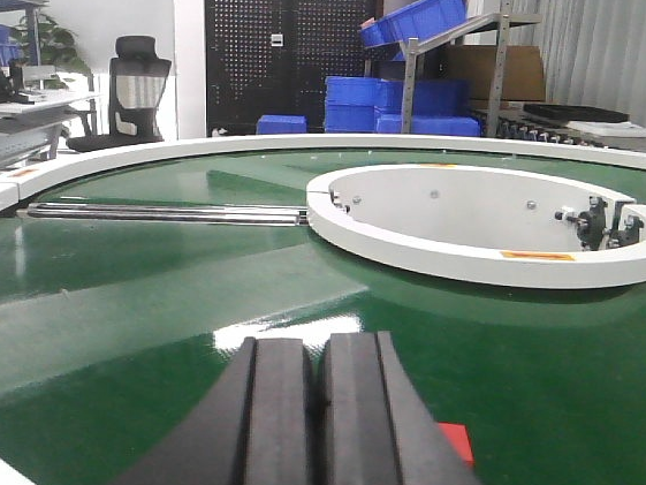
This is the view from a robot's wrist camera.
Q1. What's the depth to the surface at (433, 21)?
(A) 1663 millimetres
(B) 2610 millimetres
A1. (B)

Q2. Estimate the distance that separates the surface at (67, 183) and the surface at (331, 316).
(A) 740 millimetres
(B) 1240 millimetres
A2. (A)

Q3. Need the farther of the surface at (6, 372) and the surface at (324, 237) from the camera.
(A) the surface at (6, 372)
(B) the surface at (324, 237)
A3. (B)

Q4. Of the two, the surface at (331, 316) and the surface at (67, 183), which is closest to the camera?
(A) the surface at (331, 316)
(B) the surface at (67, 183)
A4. (A)

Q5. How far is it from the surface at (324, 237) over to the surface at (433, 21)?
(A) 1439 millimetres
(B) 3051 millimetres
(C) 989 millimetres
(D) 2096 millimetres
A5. (D)

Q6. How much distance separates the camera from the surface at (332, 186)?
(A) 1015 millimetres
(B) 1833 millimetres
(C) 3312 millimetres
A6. (A)

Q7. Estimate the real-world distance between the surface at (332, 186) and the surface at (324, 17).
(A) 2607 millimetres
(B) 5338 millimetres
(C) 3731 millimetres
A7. (C)

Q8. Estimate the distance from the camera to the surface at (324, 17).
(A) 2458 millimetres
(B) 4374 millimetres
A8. (B)

